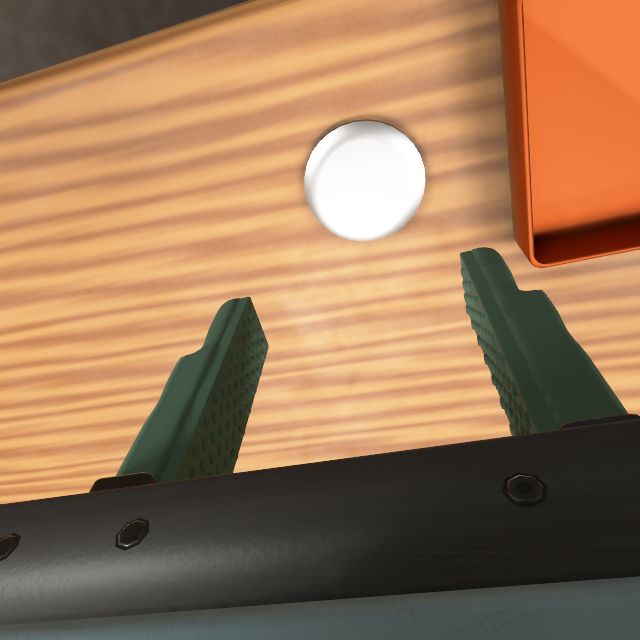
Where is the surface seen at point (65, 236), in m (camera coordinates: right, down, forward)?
(-0.158, -0.052, 0.301)

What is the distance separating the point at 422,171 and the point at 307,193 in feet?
0.208

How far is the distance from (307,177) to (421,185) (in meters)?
0.062

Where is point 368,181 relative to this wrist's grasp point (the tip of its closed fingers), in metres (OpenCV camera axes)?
(0.015, -0.069, 0.111)

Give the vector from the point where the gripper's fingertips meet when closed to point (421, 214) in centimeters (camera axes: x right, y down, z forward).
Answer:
(4.6, -5.5, 12.5)

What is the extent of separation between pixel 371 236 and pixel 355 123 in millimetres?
62

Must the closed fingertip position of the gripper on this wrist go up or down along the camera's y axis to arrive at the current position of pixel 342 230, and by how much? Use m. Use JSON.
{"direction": "up", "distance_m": 0.046}

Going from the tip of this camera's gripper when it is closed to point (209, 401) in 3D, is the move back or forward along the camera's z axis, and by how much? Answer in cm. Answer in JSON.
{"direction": "back", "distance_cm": 4.1}

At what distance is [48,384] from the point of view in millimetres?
367

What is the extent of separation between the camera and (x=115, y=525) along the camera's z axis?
6.7cm

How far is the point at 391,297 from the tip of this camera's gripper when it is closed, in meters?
0.158

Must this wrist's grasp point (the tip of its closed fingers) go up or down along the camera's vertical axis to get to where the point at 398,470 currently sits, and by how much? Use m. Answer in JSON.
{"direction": "down", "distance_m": 0.025}

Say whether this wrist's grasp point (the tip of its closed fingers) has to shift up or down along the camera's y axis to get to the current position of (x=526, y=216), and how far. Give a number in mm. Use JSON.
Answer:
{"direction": "up", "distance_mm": 46}

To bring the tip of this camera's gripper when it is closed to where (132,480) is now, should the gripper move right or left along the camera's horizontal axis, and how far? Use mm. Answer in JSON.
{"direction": "left", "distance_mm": 46}

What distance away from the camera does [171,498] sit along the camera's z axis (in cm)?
6.9

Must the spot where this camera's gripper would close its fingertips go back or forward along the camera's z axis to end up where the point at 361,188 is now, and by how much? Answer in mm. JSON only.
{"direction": "forward", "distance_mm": 113}

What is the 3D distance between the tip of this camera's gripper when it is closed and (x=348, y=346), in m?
0.178

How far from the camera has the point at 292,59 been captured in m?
0.241

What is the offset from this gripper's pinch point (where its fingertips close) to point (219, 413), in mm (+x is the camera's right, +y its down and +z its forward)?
(-36, 28, -37)

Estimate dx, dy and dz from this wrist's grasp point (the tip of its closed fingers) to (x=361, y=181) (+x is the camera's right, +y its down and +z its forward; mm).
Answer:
(11, -69, 111)
